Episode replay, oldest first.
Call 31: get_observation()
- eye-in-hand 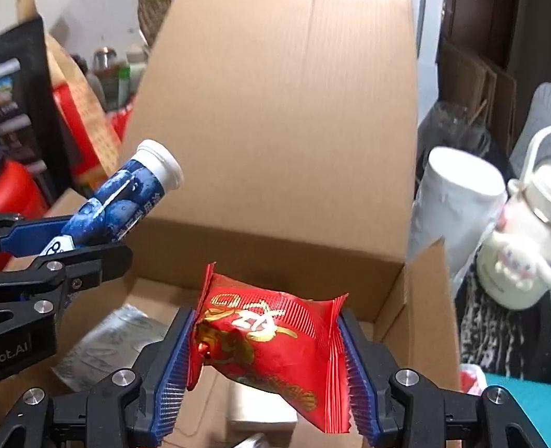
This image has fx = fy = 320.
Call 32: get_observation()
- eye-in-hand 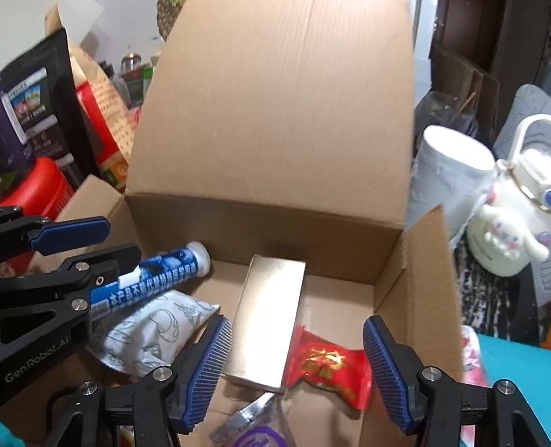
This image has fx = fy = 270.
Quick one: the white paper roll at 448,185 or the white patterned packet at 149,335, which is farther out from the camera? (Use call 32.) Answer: The white paper roll.
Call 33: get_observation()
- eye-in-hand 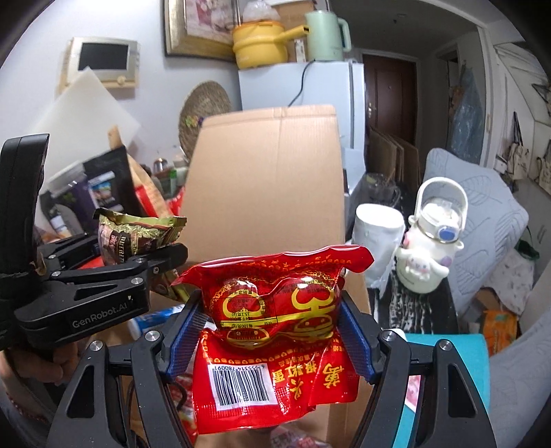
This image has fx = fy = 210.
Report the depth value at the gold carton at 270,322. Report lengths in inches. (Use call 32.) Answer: 7 inches.
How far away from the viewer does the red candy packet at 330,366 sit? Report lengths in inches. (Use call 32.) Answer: 6 inches.
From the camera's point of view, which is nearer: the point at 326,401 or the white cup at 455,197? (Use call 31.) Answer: The point at 326,401.
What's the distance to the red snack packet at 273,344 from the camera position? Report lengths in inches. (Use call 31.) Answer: 3 inches.
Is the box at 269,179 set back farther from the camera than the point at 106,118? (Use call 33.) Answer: No.
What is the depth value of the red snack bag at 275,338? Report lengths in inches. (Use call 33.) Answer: 4 inches.
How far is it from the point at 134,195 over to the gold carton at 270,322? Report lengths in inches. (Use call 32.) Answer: 6 inches.
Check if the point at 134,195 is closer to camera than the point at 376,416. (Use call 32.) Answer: No.
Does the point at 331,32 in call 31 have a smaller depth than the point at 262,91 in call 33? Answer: Yes.
